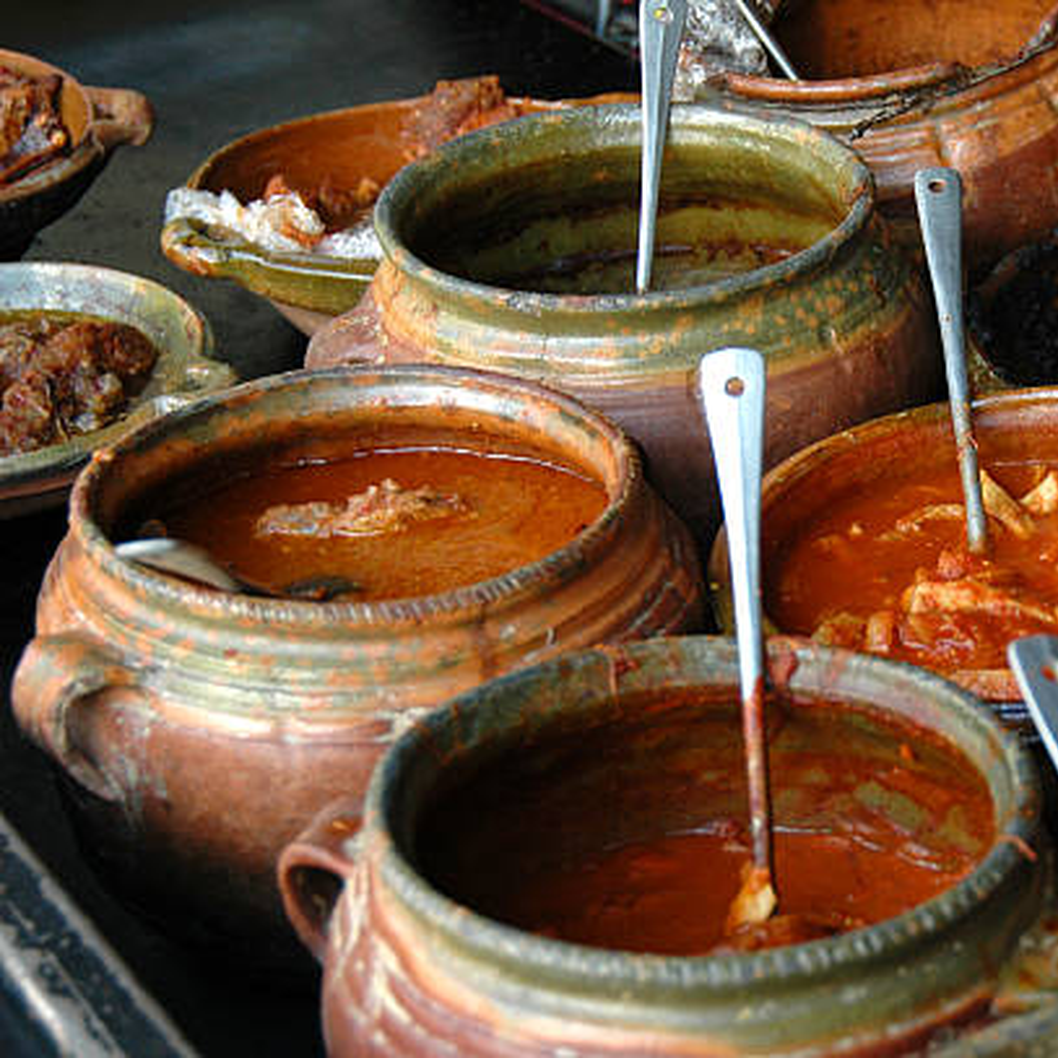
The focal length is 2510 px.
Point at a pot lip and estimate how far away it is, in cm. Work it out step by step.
Pixel: (710, 963)
Edges: (362, 843), (1038, 822)
Span in pixels = sqrt((1038 - 362)^2 + (843 - 822)^2) = 676 px
Real span ≈ 25.4 cm
Distance from the camera = focal length * real span / span in pixels = 2510 * 25.4 / 676 = 94.3 cm
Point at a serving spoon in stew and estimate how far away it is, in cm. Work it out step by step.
Pixel: (742, 541)
Edges: (731, 349), (757, 921)
Span in pixels = sqrt((757 - 731)^2 + (921 - 349)^2) = 573 px
Real span ≈ 24.8 cm
Distance from the camera = focal length * real span / span in pixels = 2510 * 24.8 / 573 = 108.6 cm
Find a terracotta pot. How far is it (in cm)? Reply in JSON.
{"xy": [1030, 435], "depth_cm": 140.6}
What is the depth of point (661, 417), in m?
1.32
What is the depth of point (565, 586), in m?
1.14
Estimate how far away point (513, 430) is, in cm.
130.0
